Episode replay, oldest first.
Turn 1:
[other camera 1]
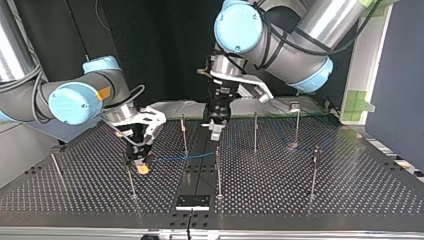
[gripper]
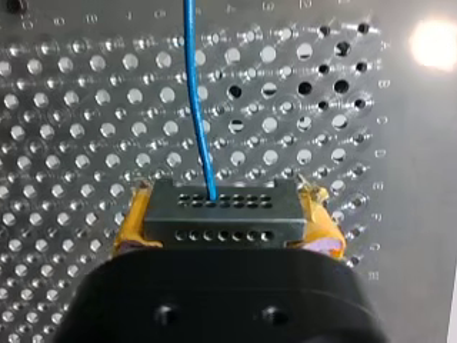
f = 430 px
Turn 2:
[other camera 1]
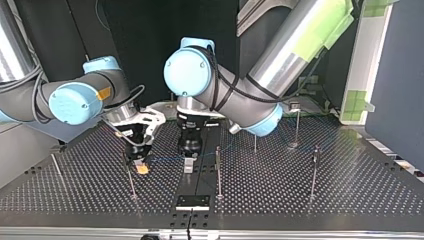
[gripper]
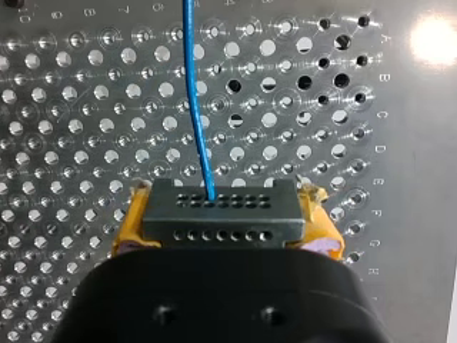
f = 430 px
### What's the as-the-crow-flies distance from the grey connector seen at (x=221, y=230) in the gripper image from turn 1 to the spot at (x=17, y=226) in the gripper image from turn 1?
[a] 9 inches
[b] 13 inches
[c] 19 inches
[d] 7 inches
[a] 9 inches

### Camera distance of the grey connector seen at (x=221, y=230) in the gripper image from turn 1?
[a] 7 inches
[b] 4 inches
[b] 4 inches

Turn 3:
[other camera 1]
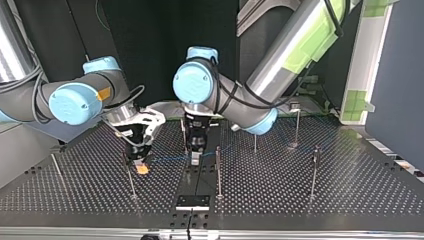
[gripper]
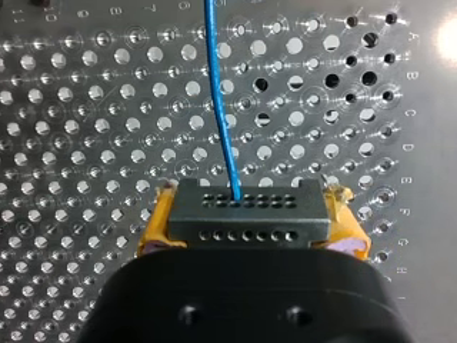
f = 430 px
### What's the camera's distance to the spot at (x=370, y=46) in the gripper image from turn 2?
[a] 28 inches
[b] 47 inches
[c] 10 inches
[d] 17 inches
[c] 10 inches

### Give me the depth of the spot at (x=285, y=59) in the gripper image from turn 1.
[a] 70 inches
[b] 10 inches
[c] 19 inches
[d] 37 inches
[b] 10 inches

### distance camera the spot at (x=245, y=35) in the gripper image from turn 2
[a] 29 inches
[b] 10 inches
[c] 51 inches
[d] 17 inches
[b] 10 inches

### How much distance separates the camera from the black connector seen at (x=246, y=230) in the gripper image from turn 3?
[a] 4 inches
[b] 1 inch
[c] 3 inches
[a] 4 inches

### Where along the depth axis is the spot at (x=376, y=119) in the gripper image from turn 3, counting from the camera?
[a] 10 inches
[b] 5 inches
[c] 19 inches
[a] 10 inches

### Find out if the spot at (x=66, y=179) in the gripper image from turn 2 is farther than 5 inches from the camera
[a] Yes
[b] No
[a] Yes

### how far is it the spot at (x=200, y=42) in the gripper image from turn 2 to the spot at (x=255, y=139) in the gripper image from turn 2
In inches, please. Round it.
3 inches

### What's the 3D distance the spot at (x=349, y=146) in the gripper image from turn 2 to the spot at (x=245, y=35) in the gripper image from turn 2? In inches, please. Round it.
4 inches

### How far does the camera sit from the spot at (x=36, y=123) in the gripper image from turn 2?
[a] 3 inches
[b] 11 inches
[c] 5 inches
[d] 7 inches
[b] 11 inches

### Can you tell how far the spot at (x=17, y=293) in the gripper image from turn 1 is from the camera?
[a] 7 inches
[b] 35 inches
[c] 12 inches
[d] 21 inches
[c] 12 inches

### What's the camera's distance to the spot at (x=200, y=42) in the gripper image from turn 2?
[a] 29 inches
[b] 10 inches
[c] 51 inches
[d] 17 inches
[b] 10 inches

